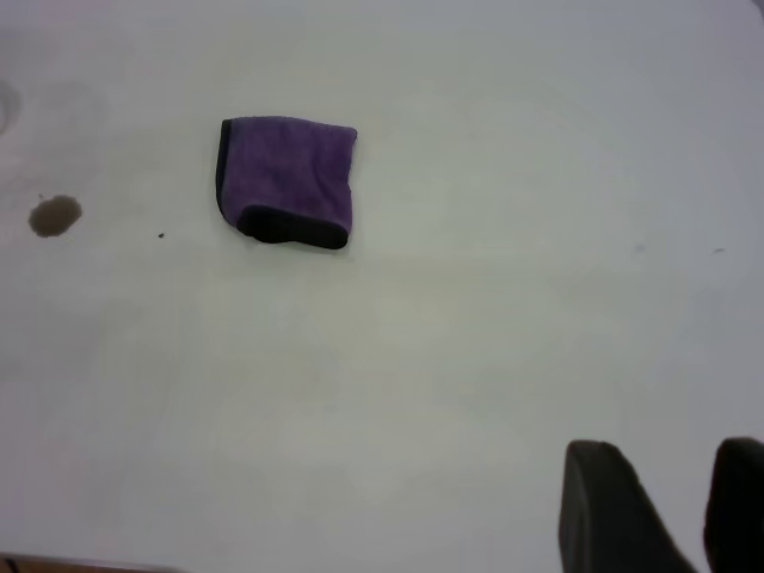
<question>What width must the gripper clear to close on the folded purple microfibre rag at (289, 179)? A rough figure will do.</question>
<answer>11 centimetres.</answer>
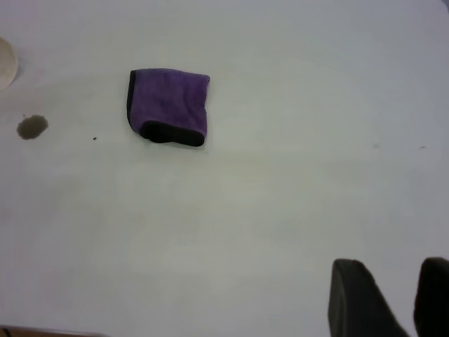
<question>What width must the gripper clear to close on the rag at (169, 104)? A rough figure will do.</question>
<answer>11 centimetres.</answer>
